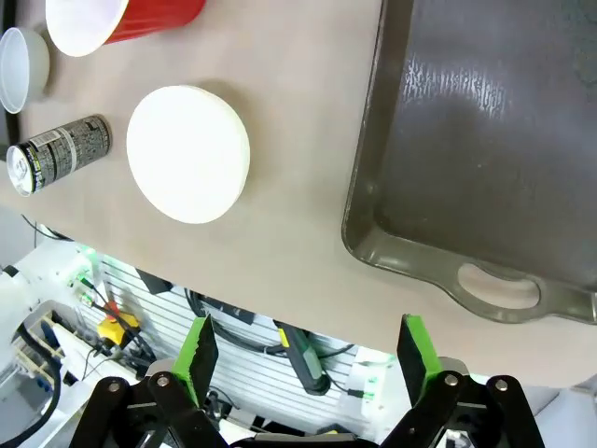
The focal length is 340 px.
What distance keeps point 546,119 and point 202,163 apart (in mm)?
257

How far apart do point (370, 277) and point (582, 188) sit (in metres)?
0.204

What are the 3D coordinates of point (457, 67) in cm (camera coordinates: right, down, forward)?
(10.9, -11.2, 19.6)

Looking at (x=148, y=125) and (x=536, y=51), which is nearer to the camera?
(x=536, y=51)

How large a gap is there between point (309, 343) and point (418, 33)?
47.8 cm

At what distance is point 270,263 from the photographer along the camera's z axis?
333 mm

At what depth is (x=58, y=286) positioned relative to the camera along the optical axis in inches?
24.03

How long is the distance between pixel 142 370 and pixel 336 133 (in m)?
0.790

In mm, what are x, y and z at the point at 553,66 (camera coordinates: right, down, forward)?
(178, -115, 168)

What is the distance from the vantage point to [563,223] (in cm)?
21.5

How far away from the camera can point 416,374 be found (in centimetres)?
10.8

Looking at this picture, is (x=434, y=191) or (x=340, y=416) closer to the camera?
(x=434, y=191)

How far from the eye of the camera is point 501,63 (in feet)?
0.600

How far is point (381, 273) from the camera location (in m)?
0.298

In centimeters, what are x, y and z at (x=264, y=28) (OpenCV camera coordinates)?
(-2.7, -15.6, 22.7)

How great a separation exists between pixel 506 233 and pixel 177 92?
274 millimetres

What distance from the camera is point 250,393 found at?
2.405 feet

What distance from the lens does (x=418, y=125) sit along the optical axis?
0.225 m

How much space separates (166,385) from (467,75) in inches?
9.60

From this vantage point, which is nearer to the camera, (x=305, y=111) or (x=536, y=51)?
(x=536, y=51)

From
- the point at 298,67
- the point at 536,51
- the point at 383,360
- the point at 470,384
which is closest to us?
the point at 470,384

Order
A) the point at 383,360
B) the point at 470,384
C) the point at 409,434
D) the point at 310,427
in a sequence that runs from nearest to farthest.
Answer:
1. the point at 409,434
2. the point at 470,384
3. the point at 383,360
4. the point at 310,427

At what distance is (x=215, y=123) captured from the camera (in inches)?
8.77
